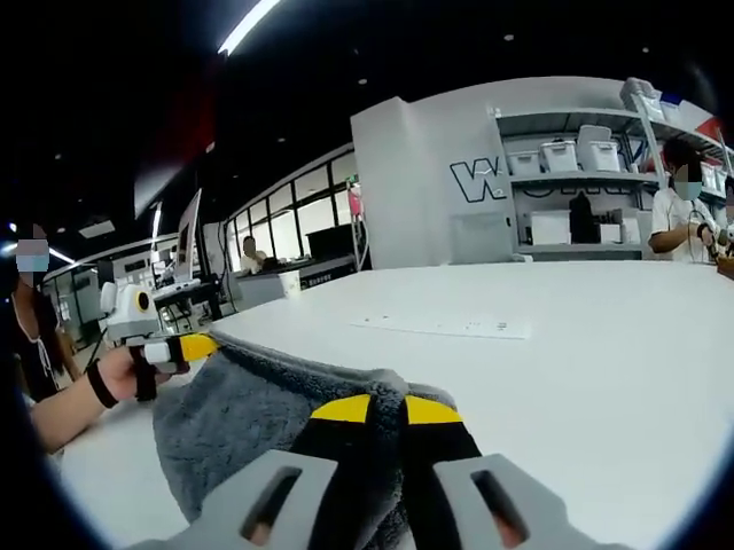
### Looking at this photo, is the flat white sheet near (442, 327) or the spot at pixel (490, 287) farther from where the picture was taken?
the spot at pixel (490, 287)

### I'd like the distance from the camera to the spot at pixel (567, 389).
0.15m

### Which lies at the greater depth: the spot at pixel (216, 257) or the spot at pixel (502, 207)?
the spot at pixel (216, 257)

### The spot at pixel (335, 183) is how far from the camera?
3.69m

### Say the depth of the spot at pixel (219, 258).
5.01m

